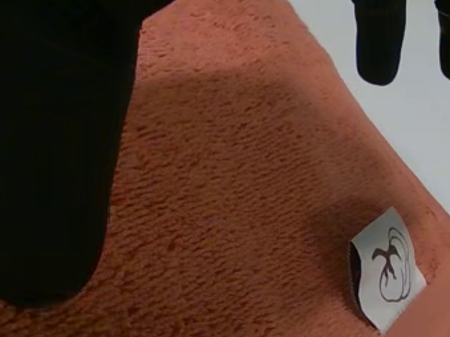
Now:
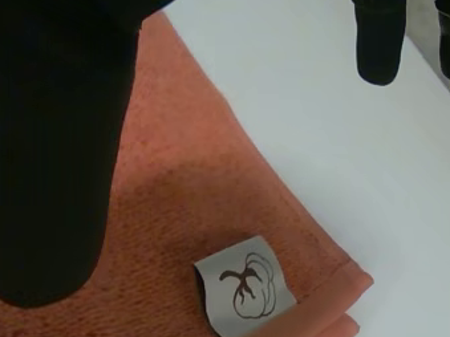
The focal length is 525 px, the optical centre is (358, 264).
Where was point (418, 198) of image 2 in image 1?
out of view
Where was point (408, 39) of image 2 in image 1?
out of view
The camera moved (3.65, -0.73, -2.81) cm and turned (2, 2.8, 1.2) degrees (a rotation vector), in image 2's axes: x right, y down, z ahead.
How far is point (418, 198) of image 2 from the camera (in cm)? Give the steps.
In image 1: out of view, so can't triangulate
Depth ≈ 39.4 cm
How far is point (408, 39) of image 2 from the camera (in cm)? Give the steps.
In image 1: out of view, so can't triangulate
Depth ≈ 61.7 cm
